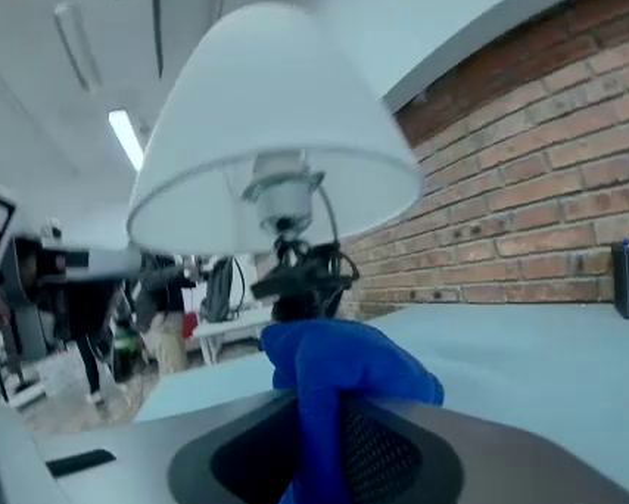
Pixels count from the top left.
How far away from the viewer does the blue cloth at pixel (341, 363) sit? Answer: 89 mm from the camera.
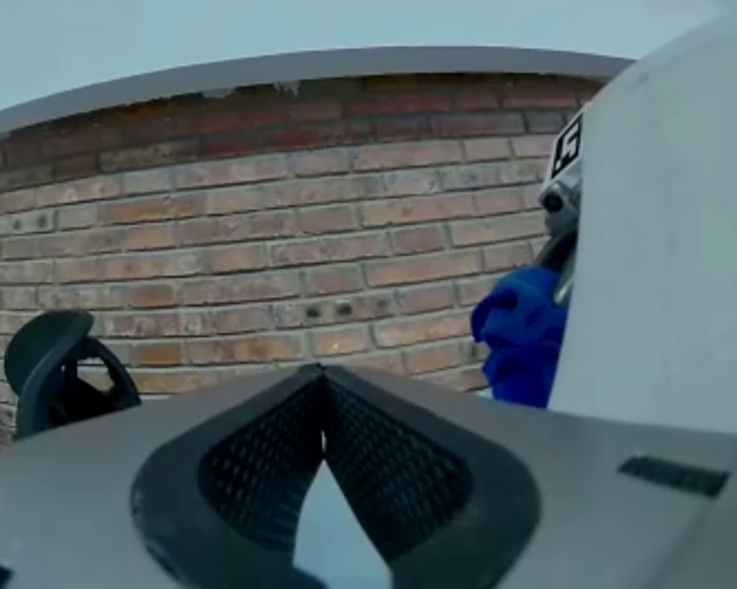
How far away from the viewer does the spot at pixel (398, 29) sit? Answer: 494 mm from the camera.
